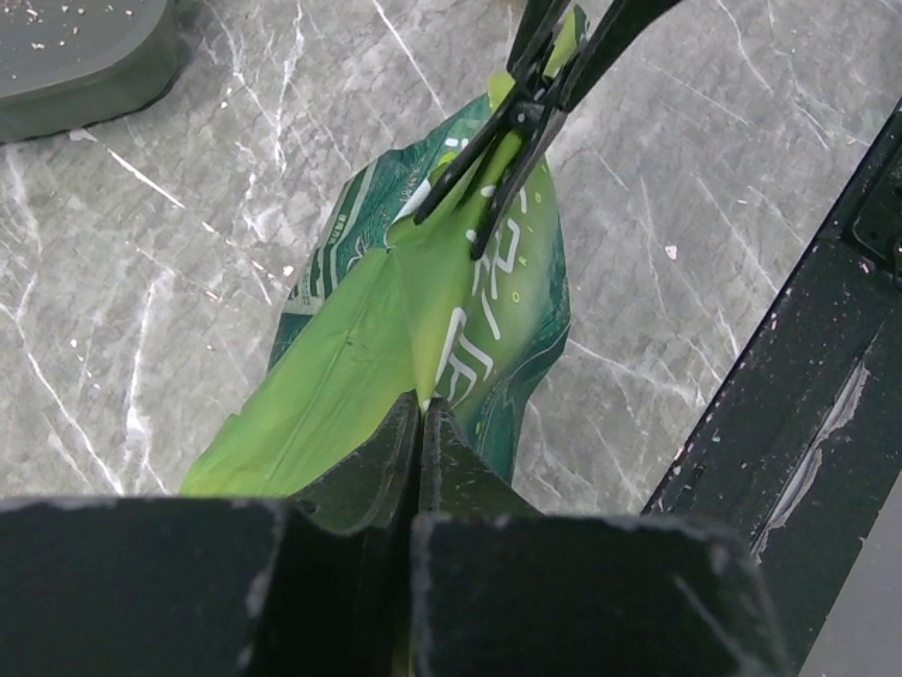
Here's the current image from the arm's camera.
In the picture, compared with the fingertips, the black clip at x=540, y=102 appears higher.
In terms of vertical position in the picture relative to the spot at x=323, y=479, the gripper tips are further up.
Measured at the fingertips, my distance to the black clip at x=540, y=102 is 9.0 cm.
